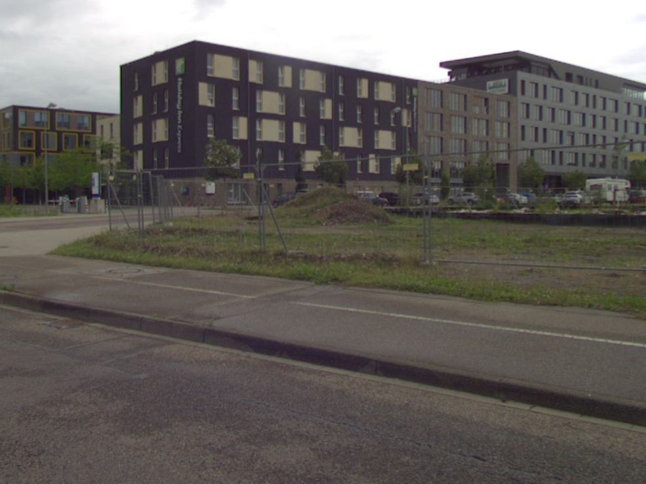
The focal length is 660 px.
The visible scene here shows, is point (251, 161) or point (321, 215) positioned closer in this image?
point (321, 215)

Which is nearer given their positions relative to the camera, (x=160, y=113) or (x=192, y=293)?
(x=192, y=293)

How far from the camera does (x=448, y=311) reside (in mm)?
8196

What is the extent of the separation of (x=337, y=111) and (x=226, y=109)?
16563mm

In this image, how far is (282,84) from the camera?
71684mm

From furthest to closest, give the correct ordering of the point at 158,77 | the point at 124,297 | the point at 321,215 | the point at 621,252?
1. the point at 158,77
2. the point at 321,215
3. the point at 621,252
4. the point at 124,297

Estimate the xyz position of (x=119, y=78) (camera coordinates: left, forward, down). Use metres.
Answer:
(23.76, 73.68, -18.64)

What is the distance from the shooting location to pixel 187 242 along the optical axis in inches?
828

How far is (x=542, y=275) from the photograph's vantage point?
11.7 meters

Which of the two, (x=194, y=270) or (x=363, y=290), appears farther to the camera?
(x=194, y=270)

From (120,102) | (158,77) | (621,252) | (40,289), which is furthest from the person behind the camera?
(120,102)

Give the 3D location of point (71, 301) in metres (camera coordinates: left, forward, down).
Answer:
(3.63, 9.15, 0.85)

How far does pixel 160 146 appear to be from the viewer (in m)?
68.0

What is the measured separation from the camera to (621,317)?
779 centimetres

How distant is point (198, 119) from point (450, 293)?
57.3 metres

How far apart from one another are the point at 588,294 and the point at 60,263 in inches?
413

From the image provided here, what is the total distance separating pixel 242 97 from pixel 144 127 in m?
12.0

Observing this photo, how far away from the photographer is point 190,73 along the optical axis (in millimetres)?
63444

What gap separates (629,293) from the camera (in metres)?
9.71

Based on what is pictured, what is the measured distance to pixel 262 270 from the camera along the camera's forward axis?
11.7m

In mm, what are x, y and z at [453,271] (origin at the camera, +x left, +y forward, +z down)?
(-2364, 12601, 511)

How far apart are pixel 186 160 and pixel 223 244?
4635 cm

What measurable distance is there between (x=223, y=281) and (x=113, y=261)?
365cm
